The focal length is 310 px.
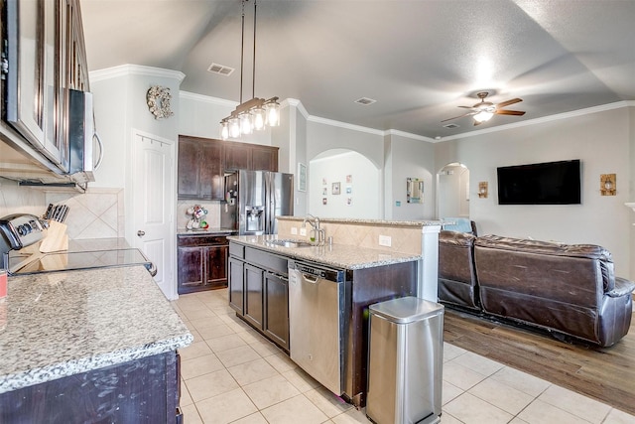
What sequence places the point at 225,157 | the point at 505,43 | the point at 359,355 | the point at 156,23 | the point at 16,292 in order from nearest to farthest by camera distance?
the point at 16,292
the point at 359,355
the point at 156,23
the point at 505,43
the point at 225,157

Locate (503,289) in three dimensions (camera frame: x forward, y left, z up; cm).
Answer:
(325, -194, -81)

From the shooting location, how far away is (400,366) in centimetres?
169

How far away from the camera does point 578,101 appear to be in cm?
497

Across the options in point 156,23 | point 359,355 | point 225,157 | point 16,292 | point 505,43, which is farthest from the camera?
point 225,157

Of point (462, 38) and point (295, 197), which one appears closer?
point (462, 38)

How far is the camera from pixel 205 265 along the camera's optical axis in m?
4.59

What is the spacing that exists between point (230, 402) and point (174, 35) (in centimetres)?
326

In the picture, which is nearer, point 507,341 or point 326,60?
point 507,341

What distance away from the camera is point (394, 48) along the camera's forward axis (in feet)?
11.4

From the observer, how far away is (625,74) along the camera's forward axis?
12.9 feet

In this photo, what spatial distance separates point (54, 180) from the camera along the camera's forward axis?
192 centimetres

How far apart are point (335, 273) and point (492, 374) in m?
1.56

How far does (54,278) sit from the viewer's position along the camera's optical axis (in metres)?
1.45

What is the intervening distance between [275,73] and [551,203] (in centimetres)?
533

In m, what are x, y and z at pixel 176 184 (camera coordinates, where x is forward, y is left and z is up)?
(4.27, 1.94, 0.38)

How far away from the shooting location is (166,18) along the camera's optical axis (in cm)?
272

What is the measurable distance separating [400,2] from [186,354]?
3546mm

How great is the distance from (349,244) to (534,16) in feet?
8.77

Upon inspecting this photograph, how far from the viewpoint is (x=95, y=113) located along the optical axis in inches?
140

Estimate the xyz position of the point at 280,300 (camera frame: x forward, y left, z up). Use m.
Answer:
(2.61, 0.31, -0.74)

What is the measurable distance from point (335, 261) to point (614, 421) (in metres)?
1.90

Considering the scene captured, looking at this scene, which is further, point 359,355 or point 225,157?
point 225,157
